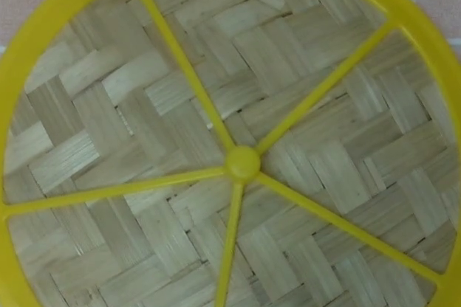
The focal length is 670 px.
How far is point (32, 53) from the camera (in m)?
0.284
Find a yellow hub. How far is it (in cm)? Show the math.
Position in the image: (242, 161)
Endpoints: (242, 146), (242, 183)
Size in the image = 183 − 146 = 37 px
Actual size ≈ 1.5 cm
Depth = focal length × actual size ÷ size in the image = 670 × 1.5 ÷ 37 = 27.2 cm
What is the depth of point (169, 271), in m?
0.270
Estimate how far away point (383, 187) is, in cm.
28.1
